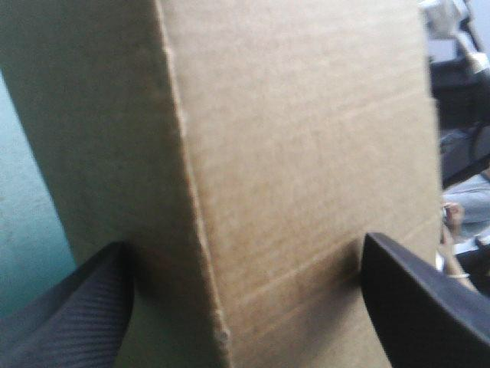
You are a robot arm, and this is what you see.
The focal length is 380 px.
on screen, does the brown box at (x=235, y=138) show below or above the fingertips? above
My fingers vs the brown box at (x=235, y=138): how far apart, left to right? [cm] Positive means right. -0.3
